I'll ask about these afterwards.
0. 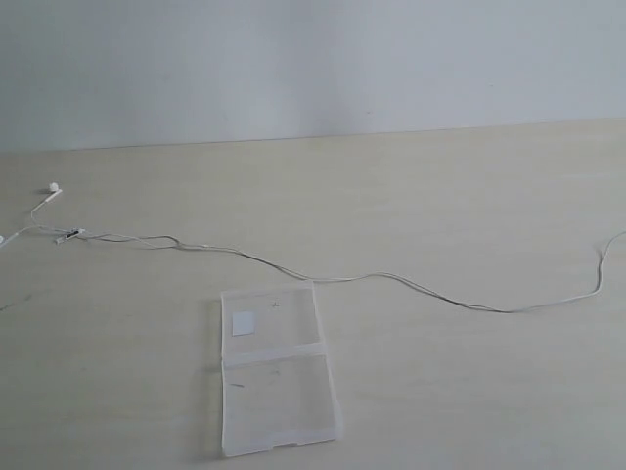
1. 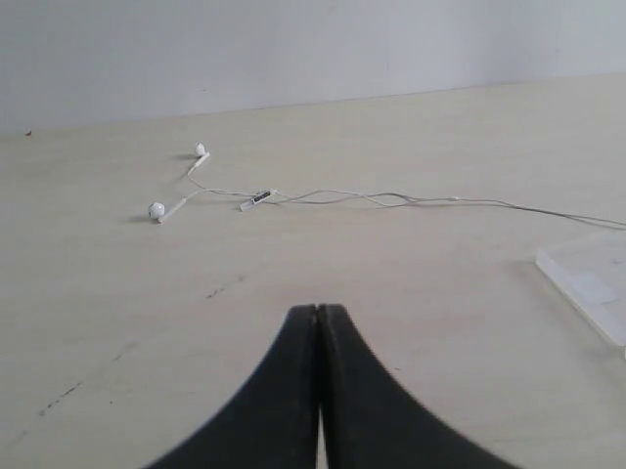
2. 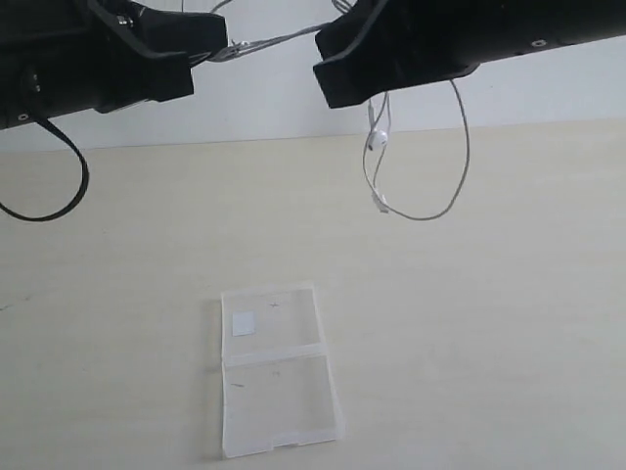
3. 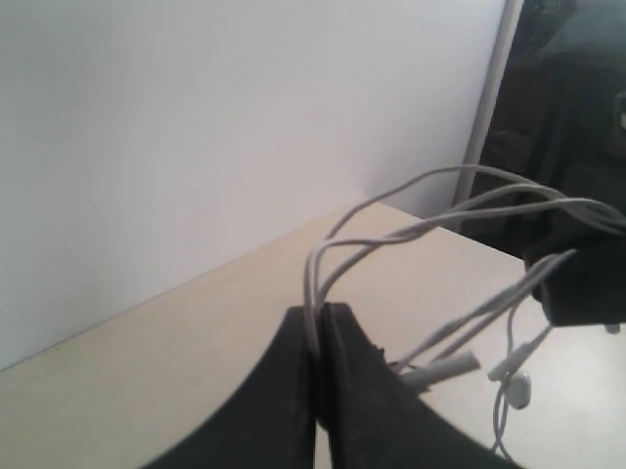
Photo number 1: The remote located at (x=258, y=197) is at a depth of 0.49 meters.
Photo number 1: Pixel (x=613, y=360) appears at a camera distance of 0.32 meters.
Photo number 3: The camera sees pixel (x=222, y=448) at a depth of 0.06 meters.
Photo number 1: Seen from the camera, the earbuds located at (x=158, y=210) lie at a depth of 0.46 meters.
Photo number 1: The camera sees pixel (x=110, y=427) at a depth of 0.29 meters.
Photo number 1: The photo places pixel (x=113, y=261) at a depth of 0.41 meters.
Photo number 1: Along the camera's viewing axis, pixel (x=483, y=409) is 0.29 meters out.
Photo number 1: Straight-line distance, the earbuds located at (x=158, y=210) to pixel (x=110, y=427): 0.22 meters.
